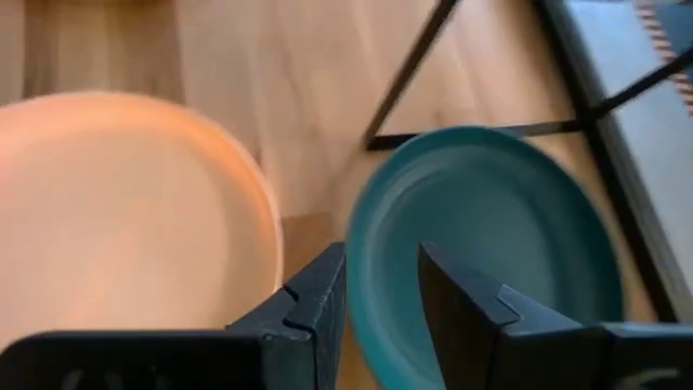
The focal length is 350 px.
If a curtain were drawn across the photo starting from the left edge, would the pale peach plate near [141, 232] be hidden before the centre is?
Yes.
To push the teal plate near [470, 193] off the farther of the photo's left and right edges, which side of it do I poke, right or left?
Right.
